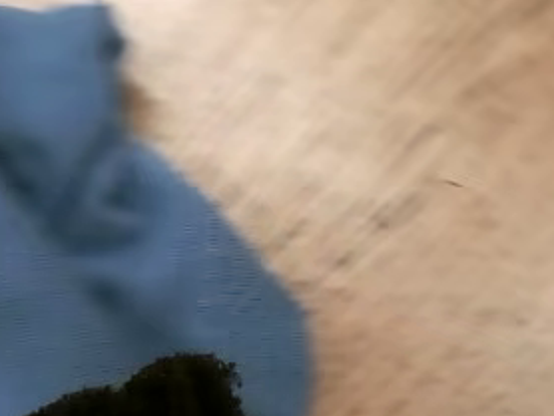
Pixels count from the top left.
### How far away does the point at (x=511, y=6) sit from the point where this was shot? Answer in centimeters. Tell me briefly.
Measured from the camera, the point at (x=511, y=6) is 17.0 cm away.

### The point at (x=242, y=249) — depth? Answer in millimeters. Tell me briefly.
The point at (x=242, y=249) has a depth from the camera of 155 mm.

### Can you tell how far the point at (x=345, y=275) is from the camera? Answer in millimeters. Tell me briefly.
Seen from the camera, the point at (x=345, y=275) lies at a depth of 161 mm.

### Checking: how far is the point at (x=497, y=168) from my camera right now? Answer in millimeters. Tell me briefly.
In this image, the depth of the point at (x=497, y=168) is roughly 166 mm.

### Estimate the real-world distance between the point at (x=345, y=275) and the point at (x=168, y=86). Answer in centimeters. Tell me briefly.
Straight-line distance, the point at (x=345, y=275) to the point at (x=168, y=86): 6.1 cm.

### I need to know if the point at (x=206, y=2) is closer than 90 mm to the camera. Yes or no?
No

